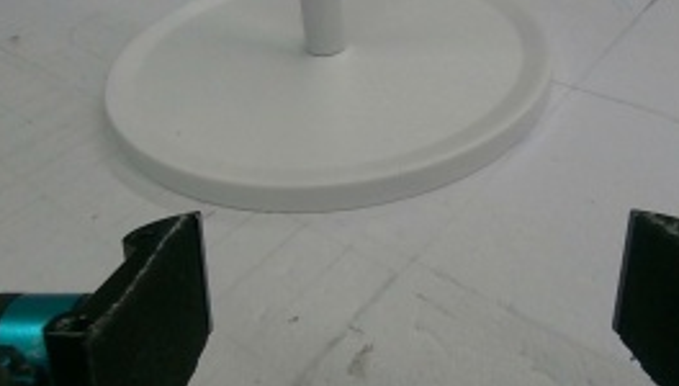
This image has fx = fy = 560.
[request] Need depth of the spot at pixel column 320, row 158 from the camera. (in centimeters)
[reply] About 20.6 cm
[request] Need depth of the spot at pixel column 502, row 86 from the camera. (in centimeters)
[reply] About 23.3 cm
[request] Need depth of the spot at pixel column 50, row 227 from the camera. (in centimeters)
[reply] About 20.8 cm
[request] Need depth of the spot at pixel column 243, row 191 from the camera. (in centimeters)
[reply] About 20.1 cm
[request] Need depth of the spot at pixel column 677, row 379 from the camera. (in centimeters)
[reply] About 8.3 cm
[request] Need depth of the spot at pixel column 284, row 114 from the camera. (in centimeters)
[reply] About 23.0 cm
[request] The spot at pixel column 243, row 191 and the spot at pixel column 502, row 86: distance? (in centimeters)
[reply] About 11.5 cm
